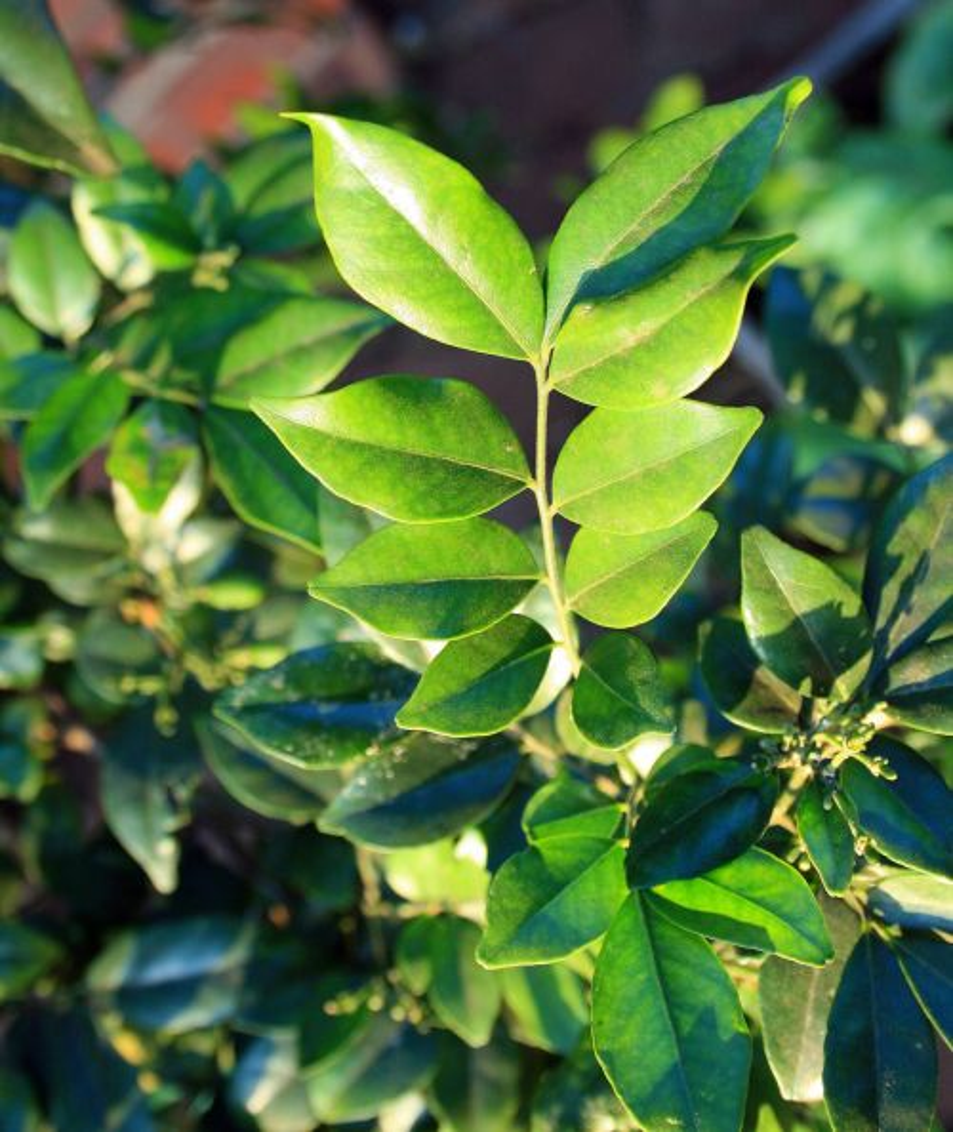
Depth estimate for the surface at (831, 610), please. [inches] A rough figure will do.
11 in
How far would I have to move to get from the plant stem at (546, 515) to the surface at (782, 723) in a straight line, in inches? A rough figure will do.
2 in
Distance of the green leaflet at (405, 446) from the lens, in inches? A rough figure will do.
10 in
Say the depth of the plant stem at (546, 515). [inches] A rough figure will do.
10 in
